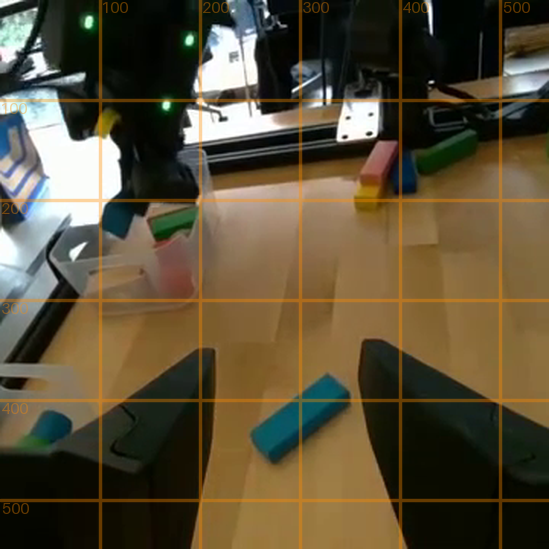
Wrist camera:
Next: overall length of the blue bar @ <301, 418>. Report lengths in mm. It's about 77 mm long.
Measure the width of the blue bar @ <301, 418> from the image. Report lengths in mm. roughly 27 mm
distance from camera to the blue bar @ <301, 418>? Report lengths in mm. Around 352 mm.
